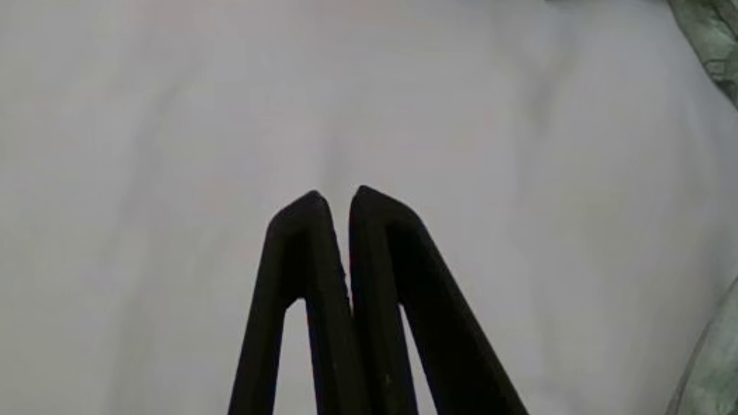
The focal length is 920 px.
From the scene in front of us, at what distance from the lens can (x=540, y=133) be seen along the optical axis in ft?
1.051

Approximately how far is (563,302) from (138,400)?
0.133 metres

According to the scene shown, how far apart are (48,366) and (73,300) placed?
2.3 cm

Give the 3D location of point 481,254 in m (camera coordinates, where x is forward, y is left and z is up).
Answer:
(0.295, -0.035, -0.016)

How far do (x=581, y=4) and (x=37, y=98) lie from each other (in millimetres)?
202

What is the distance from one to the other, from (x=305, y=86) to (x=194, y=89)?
3.9 cm

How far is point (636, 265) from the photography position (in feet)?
0.964

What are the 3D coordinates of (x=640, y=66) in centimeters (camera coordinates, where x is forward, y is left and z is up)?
(33.6, -9.4, 4.9)

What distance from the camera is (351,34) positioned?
340mm

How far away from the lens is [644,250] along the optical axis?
296 millimetres

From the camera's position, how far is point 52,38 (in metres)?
0.327

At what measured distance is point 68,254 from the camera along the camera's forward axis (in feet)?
0.922

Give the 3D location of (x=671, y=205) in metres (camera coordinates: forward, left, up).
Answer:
(0.305, -0.096, 0.000)

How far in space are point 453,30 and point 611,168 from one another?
7.8 cm

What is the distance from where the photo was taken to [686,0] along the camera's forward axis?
13.67 inches

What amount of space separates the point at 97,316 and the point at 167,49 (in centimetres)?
10.8

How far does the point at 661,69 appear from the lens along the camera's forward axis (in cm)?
33.5

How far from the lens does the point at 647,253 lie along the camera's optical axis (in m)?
0.296
